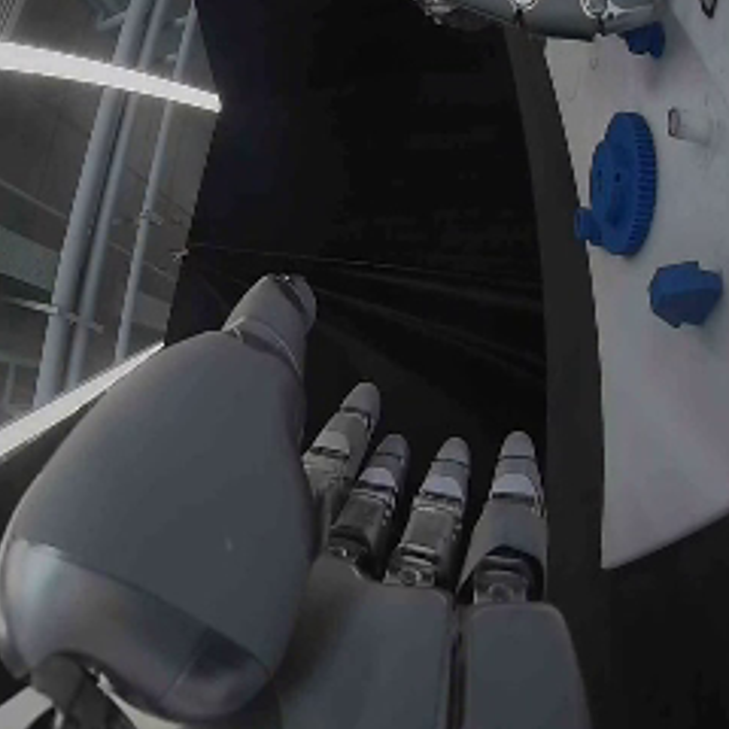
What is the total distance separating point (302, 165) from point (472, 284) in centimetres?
67.7

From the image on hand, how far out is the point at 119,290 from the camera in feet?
6.51

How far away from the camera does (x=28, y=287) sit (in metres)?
1.69

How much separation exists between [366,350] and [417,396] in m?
0.17

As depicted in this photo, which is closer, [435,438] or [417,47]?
[435,438]

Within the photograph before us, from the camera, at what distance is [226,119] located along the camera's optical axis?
152.9 cm

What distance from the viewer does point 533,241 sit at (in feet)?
3.62

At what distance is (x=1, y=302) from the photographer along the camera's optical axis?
1.60 m

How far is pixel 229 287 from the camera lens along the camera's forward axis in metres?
1.25

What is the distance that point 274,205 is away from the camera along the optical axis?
1347mm

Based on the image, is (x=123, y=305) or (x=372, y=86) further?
(x=123, y=305)

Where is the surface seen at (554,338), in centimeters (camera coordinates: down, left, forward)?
(-1.5, -17.6, 37.5)

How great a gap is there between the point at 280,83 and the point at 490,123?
2.719 ft

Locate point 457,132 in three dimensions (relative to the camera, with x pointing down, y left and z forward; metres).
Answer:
(-0.569, -0.318, 1.245)

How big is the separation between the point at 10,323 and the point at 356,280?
1.91 m

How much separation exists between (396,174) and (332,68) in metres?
0.48

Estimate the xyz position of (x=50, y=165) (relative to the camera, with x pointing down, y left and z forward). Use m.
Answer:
(-0.889, 1.709, 1.729)

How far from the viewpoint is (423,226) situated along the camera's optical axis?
1.20 m

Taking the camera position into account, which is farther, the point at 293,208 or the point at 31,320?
the point at 31,320

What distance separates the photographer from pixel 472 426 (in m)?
0.89

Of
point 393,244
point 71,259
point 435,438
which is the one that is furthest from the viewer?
point 71,259

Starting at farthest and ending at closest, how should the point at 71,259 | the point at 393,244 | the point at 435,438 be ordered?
the point at 71,259, the point at 393,244, the point at 435,438

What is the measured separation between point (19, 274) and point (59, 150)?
654 millimetres
